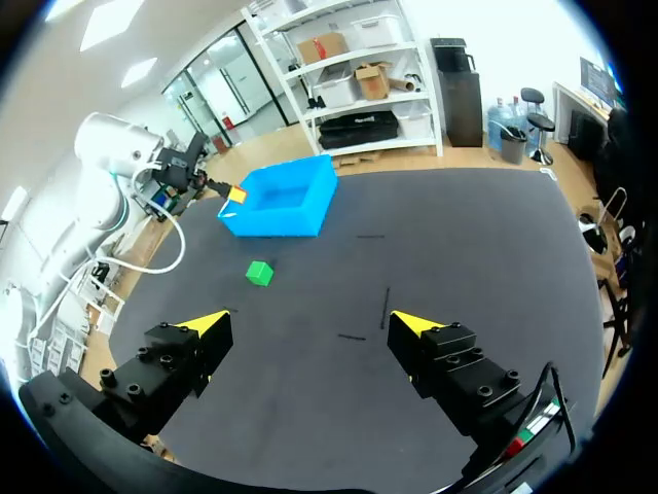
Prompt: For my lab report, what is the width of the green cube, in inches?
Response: 1.7

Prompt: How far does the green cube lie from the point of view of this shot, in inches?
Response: 13.7

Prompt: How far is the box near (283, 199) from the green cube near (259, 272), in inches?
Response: 8.9

